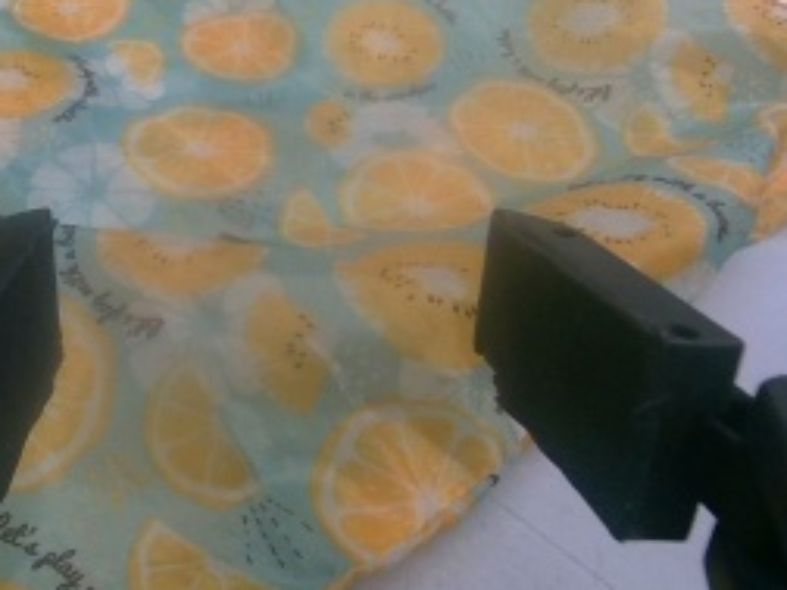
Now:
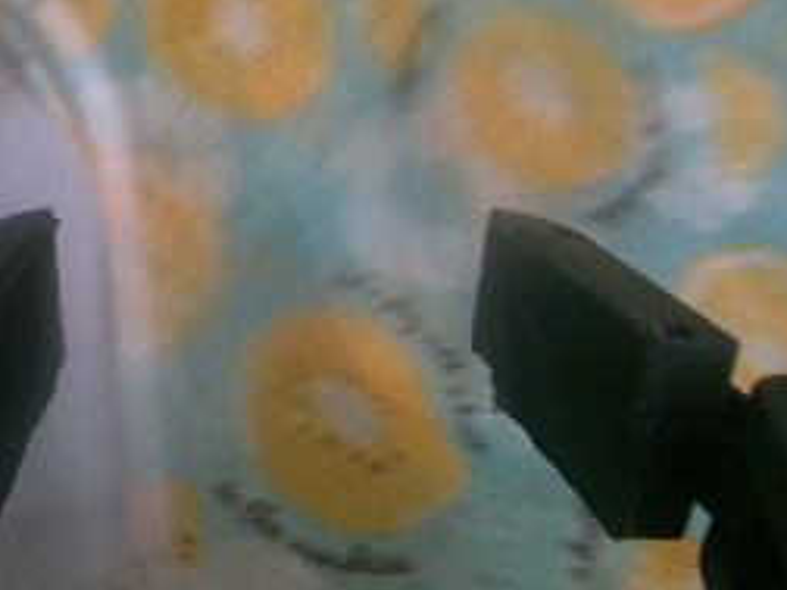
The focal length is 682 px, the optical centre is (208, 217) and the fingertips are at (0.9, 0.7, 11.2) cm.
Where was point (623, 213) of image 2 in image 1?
[74, 112]
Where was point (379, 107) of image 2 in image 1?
out of view
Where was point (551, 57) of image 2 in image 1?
[12, 66]
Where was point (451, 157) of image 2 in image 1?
out of view
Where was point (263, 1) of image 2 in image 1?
out of view
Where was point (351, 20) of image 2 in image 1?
out of view
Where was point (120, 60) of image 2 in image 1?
out of view
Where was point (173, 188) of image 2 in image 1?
out of view
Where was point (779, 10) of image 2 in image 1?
[145, 17]
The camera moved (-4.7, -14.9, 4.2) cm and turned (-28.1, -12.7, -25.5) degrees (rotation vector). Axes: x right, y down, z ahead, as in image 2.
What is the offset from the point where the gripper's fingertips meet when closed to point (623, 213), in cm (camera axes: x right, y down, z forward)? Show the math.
Same point in image 1: (74, 112)
Lens distortion: small
Corrected for the turn = (74, 112) rotated by (28.1, 12.7, 25.5) degrees = (370, -306)
Shift in y = -306 - 213 = -519 px
Pixels from centre = -306 - 217 = -523 px
Depth = (focal length * move down - pixels from centre * move ahead) / shift = (682 * (-14.9) - (-523) * 4.2) / (-519) = (-10161.8 - (-2196.6)) / (-519) = -7965.2 / (-519) = 15.3 cm
Right of the camera = (x - centre x) * depth / focal length = (623 - 208) * 15.3 / 682 = 9.3 cm
Down from the camera = (y - centre y) * depth / focal length = (213 - 217) * 15.3 / 682 = -0.1 cm
Offset = (right, down, depth) - fingertips = (9.3, -0.1, 15.3) - (0.9, 0.7, 11.2) = (8.4, -0.8, 4.1) cm
Between the fingers? no
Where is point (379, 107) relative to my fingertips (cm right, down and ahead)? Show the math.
Same point in image 1: out of view, so can't triangulate
Depth ≈ 16.0 cm
Right of the camera = (x - centre x) * depth / focal length = (379 - 208) * 16.0 / 682 = 4.0 cm
Down from the camera = (y - centre y) * depth / focal length = (107 - 217) * 16.0 / 682 = -2.6 cm
Offset = (right, down, depth) - fingertips = (4.0, -2.6, 16.0) - (0.9, 0.7, 11.2) = (3.1, -3.3, 4.8) cm
Between the fingers? no
